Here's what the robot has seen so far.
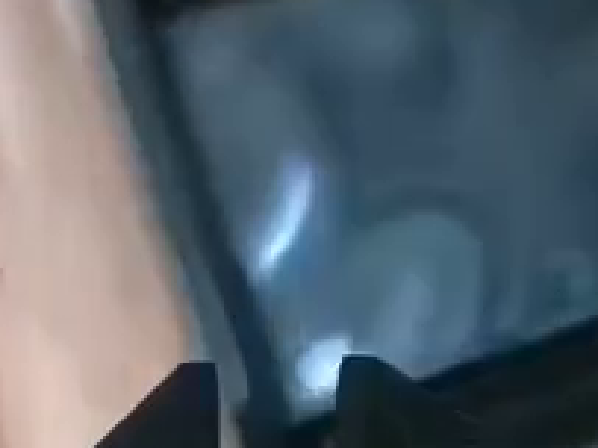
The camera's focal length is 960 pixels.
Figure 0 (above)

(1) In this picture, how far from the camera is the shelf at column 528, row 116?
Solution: 22.7 centimeters
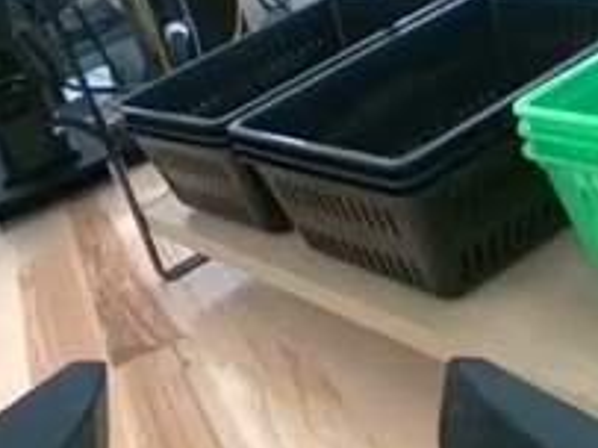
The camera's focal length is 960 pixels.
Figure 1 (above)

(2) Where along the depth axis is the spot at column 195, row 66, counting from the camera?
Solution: 48.2 centimeters
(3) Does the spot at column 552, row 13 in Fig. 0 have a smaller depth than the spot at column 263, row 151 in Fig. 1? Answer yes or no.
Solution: yes
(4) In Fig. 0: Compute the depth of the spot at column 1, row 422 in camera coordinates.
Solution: 22.4 centimeters
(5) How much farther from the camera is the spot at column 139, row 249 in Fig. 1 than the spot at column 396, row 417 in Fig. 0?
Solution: 49.3 centimeters
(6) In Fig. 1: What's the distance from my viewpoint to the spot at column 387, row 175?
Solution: 32.0 centimeters
